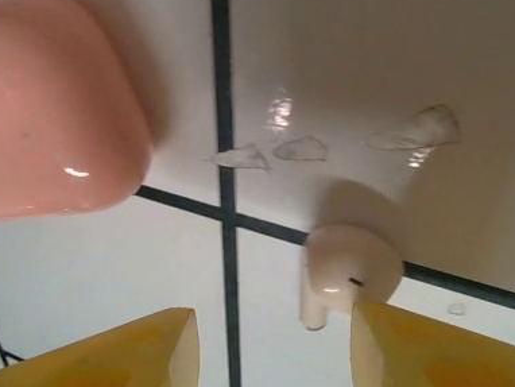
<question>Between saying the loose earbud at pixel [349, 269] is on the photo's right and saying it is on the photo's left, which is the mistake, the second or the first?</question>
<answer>the second</answer>
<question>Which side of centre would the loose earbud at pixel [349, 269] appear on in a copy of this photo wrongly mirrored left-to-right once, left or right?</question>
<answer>left</answer>
